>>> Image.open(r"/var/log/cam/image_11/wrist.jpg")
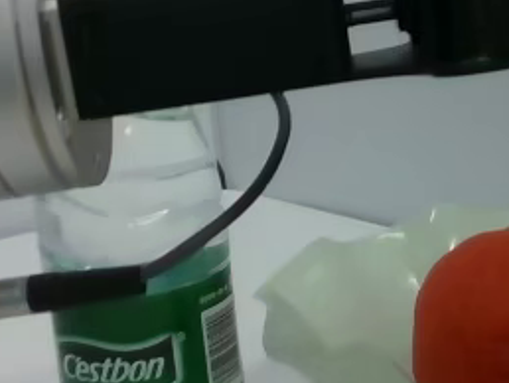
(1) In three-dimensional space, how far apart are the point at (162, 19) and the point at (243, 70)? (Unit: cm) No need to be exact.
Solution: roughly 2 centimetres
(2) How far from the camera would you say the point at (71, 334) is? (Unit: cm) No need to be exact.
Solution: roughly 39 centimetres
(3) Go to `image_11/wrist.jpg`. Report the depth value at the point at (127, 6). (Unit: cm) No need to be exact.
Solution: roughly 24 centimetres
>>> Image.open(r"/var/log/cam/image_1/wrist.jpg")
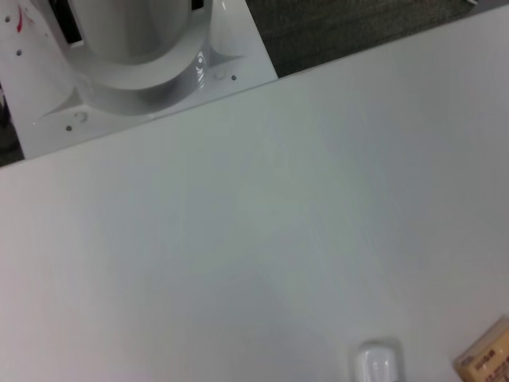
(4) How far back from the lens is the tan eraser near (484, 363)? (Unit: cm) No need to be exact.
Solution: roughly 18 centimetres
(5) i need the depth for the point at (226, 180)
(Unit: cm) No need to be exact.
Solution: roughly 20 centimetres
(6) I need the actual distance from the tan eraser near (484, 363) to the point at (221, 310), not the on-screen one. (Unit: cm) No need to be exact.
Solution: roughly 10 centimetres
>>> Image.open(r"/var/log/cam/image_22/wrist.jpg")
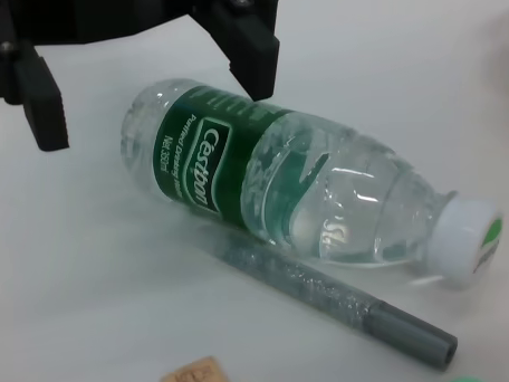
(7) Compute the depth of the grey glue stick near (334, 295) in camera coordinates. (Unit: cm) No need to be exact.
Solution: roughly 27 centimetres
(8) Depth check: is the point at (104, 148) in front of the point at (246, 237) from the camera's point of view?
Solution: no
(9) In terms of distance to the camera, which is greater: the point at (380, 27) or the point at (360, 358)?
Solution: the point at (380, 27)
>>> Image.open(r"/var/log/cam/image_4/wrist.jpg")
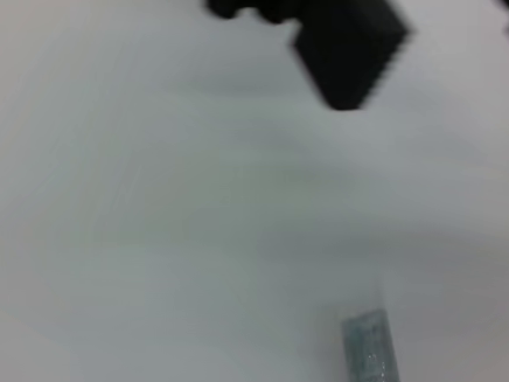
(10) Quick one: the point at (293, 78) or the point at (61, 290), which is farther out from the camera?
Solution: the point at (293, 78)
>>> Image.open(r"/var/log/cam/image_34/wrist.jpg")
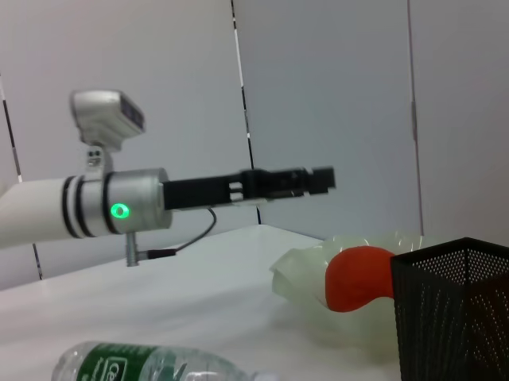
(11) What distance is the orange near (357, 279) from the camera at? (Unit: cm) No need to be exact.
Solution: roughly 47 centimetres
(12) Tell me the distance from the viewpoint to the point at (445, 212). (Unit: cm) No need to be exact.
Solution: roughly 58 centimetres
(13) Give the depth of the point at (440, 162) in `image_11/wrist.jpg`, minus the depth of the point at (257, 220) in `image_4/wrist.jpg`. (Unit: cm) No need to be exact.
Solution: 41 centimetres
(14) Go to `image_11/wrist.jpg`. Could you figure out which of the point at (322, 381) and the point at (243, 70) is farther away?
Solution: the point at (322, 381)
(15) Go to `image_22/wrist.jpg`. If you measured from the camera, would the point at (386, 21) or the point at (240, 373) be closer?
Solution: the point at (240, 373)
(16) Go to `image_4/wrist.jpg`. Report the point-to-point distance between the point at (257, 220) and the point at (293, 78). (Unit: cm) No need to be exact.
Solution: roughly 9 centimetres
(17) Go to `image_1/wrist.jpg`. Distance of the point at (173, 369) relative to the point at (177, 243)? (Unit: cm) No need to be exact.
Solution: roughly 5 centimetres
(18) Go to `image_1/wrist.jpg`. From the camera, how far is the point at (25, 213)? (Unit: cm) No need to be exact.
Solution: roughly 18 centimetres
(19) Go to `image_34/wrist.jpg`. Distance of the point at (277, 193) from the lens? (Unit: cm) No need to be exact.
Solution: roughly 44 centimetres
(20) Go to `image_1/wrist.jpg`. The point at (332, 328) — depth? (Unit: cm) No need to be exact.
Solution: roughly 19 centimetres
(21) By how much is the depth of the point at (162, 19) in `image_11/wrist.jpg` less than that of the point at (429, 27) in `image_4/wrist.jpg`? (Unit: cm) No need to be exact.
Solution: 14 centimetres
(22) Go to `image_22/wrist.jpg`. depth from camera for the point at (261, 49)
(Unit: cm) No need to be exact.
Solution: roughly 22 centimetres
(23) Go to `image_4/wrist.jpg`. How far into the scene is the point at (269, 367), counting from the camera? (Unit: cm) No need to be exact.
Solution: roughly 23 centimetres
